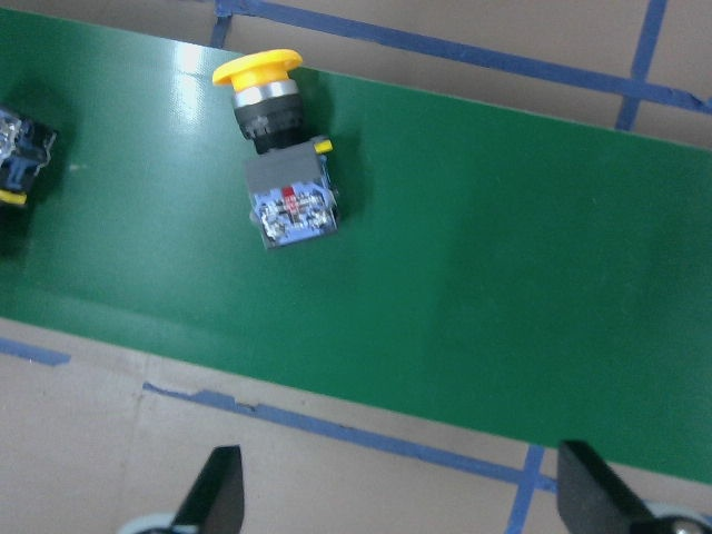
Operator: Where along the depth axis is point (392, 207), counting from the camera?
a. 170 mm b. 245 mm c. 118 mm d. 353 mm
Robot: b.
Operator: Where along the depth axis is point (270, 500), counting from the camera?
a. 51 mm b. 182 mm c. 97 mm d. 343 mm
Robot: d.
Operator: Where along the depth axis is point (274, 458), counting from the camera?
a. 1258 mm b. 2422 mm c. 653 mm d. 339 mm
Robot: d.
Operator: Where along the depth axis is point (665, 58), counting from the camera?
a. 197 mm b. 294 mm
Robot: b.
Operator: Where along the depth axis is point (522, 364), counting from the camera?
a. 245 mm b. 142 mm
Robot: a.
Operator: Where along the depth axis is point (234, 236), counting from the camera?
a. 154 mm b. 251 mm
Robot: b.
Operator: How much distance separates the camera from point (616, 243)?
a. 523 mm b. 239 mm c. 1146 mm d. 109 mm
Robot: b.
